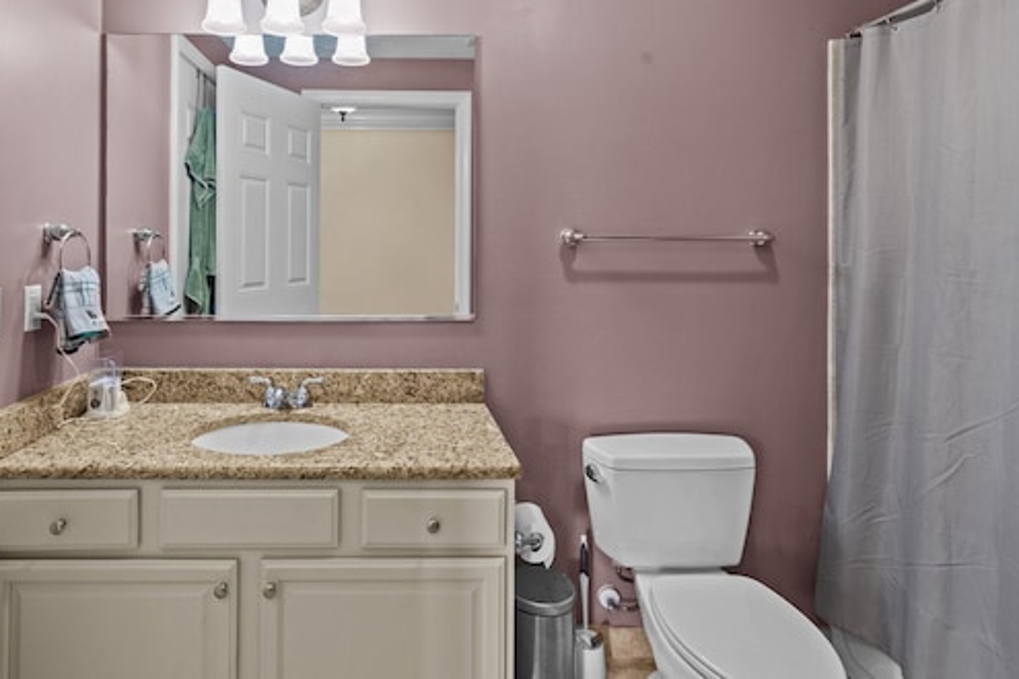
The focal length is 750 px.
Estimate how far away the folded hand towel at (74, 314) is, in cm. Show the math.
Opposite edges: (61, 268), (76, 351)
Real size ≈ 19.9 cm
Size in pixels = √((76 − 61)² + (351 − 268)²) = 84 px
Depth = focal length × real size ÷ size in pixels = 750 × 19.9 ÷ 84 = 177.7 cm
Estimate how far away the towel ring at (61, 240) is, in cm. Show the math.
Opposite edges: (41, 248), (92, 248)
Real size ≈ 12.6 cm
Size in pixels = 92 − 41 = 51 px
Depth = focal length × real size ÷ size in pixels = 750 × 12.6 ÷ 51 = 185.3 cm
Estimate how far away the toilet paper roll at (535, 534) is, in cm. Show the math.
Opposite edges: (535, 503), (535, 565)
Real size ≈ 16.3 cm
Size in pixels = 565 − 503 = 62 px
Depth = focal length × real size ÷ size in pixels = 750 × 16.3 ÷ 62 = 197.2 cm
